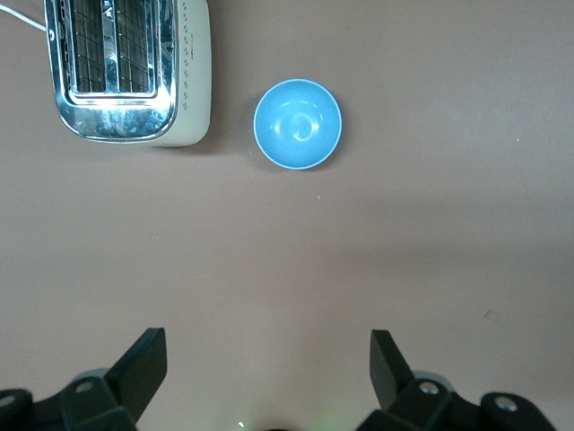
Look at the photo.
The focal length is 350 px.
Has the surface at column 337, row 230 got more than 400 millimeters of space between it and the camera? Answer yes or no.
yes

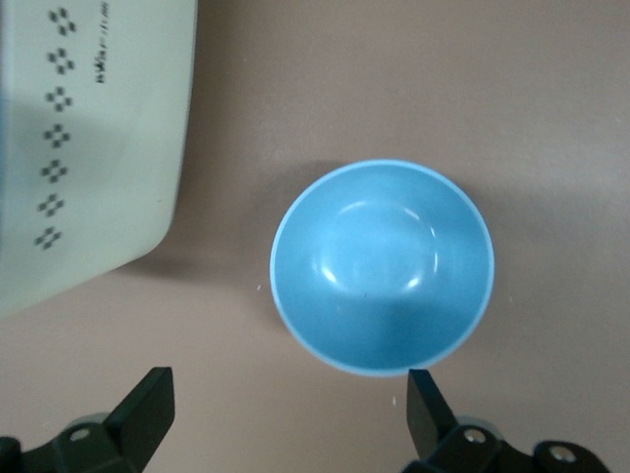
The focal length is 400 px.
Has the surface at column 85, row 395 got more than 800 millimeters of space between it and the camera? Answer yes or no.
no

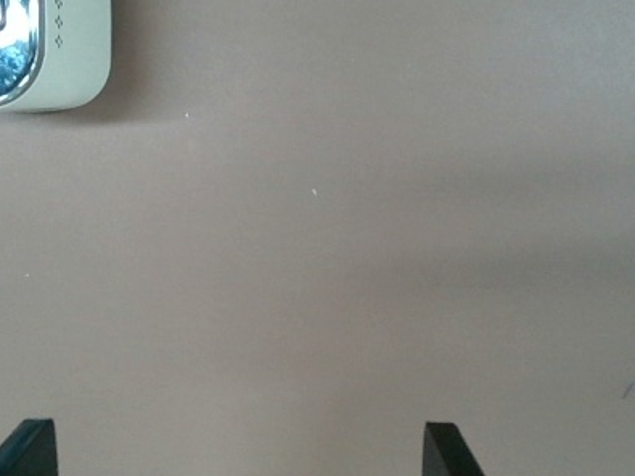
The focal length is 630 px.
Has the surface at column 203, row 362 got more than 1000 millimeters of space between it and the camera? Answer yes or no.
no

